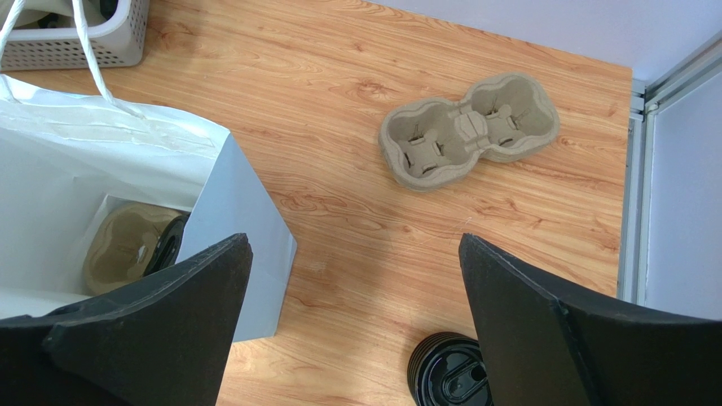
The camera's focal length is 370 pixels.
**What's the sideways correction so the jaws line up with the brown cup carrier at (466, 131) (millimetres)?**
Close to 128 mm to the right.

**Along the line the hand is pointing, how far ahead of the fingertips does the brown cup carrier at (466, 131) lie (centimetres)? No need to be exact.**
The brown cup carrier at (466, 131): 25 cm.

